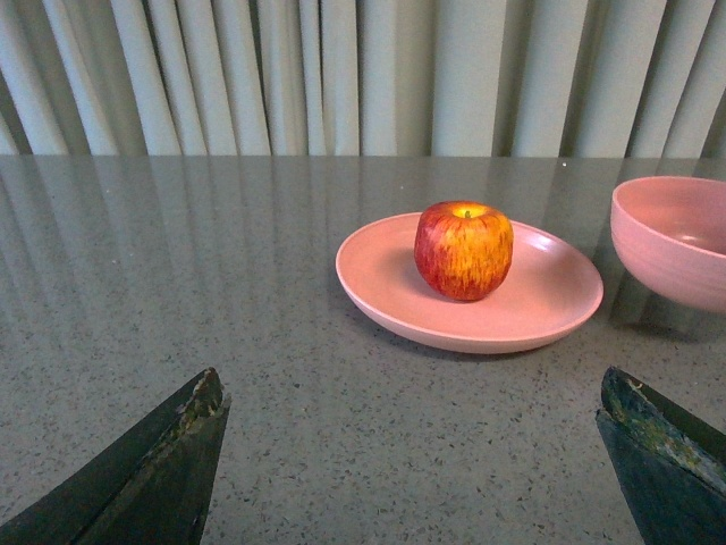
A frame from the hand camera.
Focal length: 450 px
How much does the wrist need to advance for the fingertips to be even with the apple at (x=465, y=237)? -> Roughly 19.7 centimeters.
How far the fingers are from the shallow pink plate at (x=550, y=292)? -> The shallow pink plate at (x=550, y=292) is 27.3 centimeters away.
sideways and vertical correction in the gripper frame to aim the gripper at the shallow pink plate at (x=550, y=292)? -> Aligning the claw with the shallow pink plate at (x=550, y=292) in gripper coordinates takes 13.3 centimeters right and 10.9 centimeters down.
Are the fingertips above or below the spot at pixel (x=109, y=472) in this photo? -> In the photo, the fingertips are above the spot at pixel (x=109, y=472).
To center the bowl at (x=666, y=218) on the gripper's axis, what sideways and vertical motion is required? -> The sideways and vertical offset from the gripper's axis to the bowl at (x=666, y=218) is 24.3 centimeters right and 7.3 centimeters down.
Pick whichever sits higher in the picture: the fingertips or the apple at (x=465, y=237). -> In the picture, the apple at (x=465, y=237) appears higher than the fingertips.
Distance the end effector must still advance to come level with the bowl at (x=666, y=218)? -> It's 26.8 centimeters.
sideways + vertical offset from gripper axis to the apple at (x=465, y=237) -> To center the apple at (x=465, y=237) on the tool axis, the gripper moves 6.0 centimeters right and 5.8 centimeters down.
